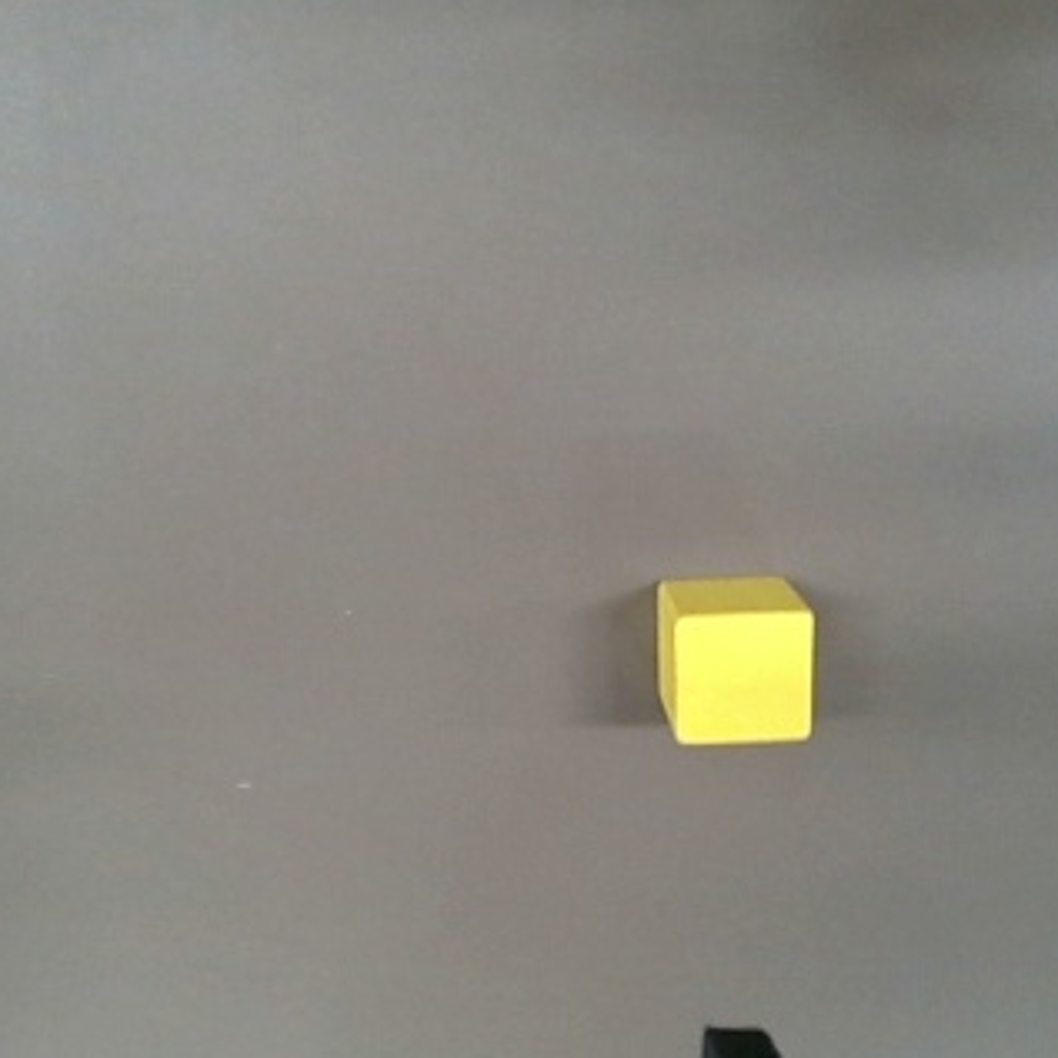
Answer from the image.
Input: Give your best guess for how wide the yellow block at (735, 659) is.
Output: Just about 0.055 m.
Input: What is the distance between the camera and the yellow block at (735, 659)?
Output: Depth: 0.462 m.
